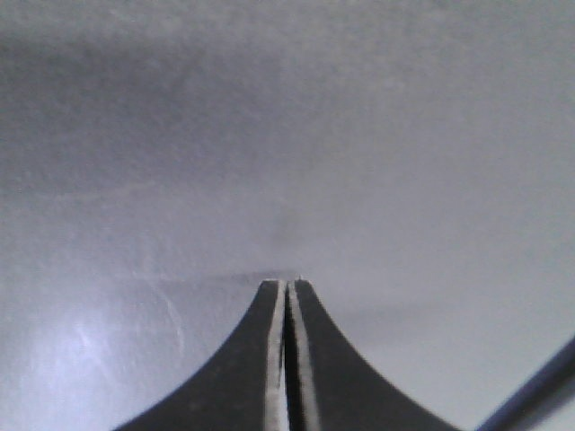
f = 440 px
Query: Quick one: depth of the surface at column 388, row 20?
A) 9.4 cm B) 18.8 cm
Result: A
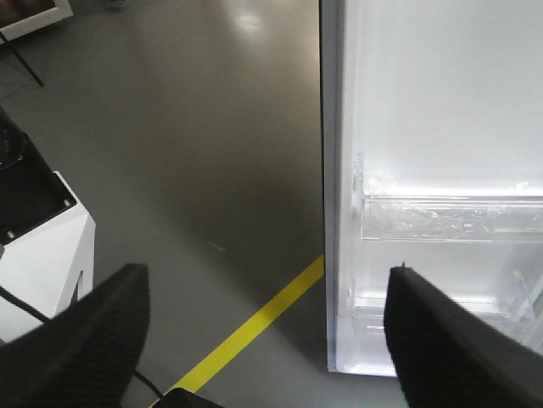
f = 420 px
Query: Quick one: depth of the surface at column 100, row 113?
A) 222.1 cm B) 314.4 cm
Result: A
